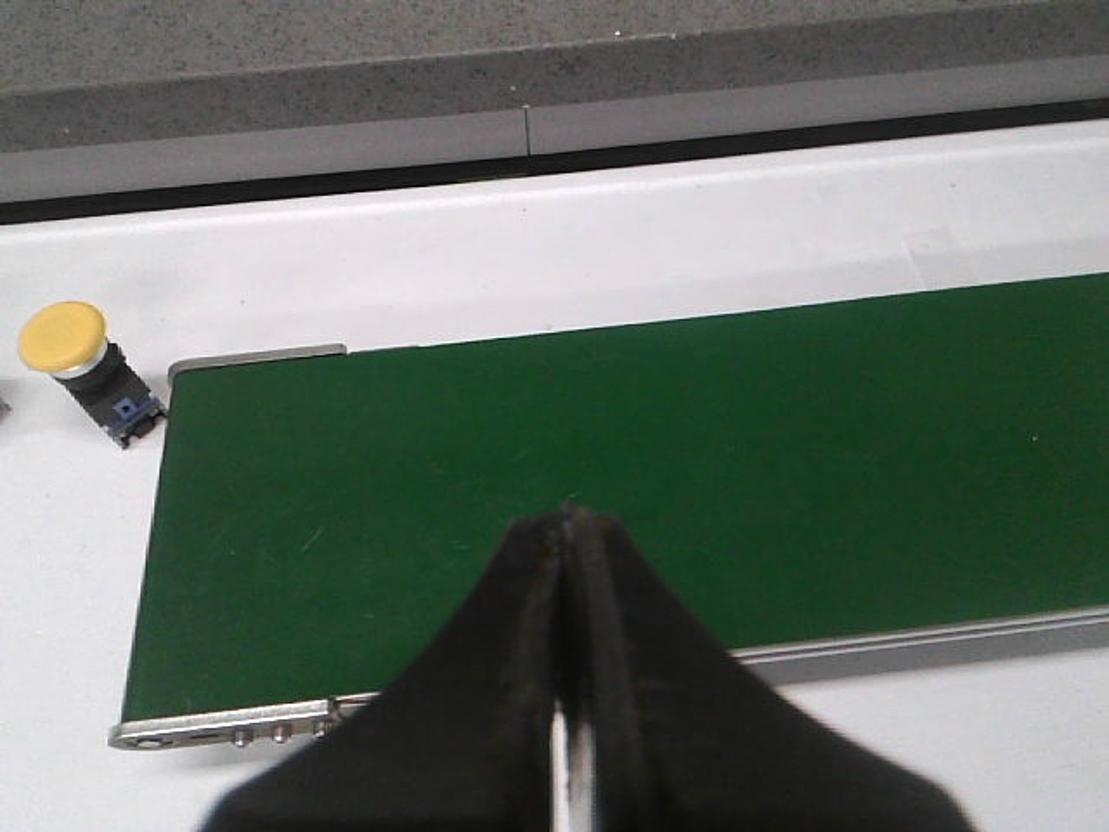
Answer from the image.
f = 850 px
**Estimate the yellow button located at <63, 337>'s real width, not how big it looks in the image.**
38 mm

